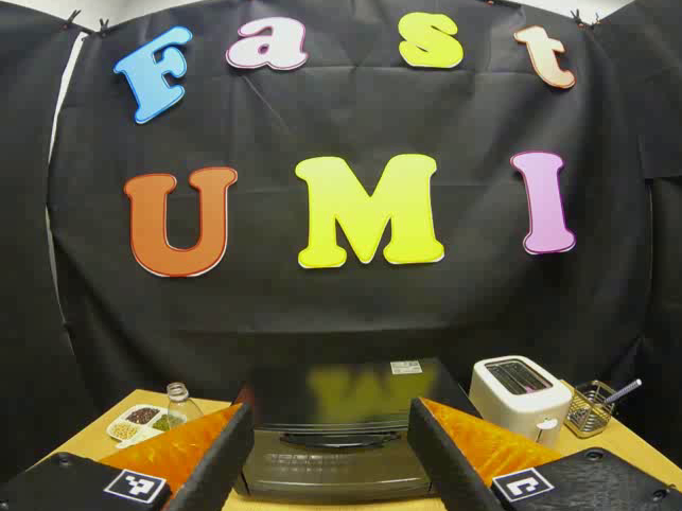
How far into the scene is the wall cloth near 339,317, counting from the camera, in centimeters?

75.3cm

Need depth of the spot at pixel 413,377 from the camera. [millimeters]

467mm

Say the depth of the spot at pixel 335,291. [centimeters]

75.9cm

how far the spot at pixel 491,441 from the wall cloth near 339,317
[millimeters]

664mm

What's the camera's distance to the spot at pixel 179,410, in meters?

0.390m

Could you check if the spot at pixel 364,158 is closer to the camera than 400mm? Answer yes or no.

no

